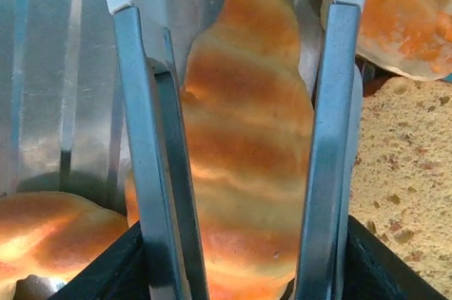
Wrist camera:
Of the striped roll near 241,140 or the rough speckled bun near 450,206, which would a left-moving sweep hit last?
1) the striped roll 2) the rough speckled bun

1

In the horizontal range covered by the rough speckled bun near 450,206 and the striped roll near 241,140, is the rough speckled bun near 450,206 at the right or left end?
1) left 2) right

2

